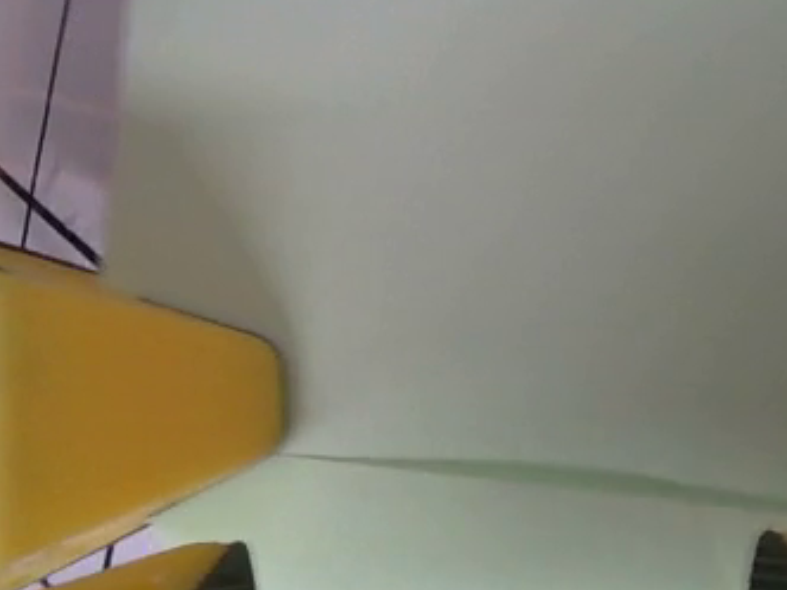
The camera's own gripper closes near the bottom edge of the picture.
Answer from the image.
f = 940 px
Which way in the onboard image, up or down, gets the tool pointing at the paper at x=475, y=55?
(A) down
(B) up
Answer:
(B) up
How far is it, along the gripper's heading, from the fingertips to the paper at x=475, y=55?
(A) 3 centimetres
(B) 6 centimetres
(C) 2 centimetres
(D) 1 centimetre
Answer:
(B) 6 centimetres
